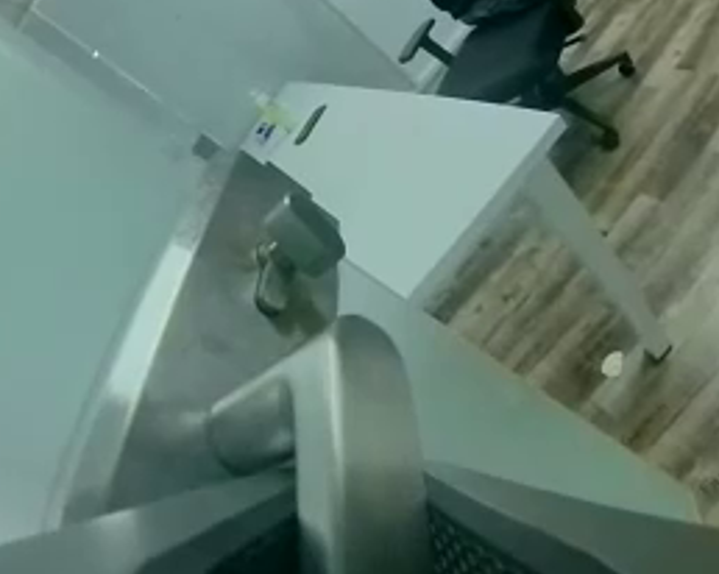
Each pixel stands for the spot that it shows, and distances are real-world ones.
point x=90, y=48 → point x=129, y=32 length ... 0.25m.
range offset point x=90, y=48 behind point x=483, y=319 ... 0.62m.
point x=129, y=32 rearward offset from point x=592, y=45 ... 0.50m.
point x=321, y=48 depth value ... 2.31m.
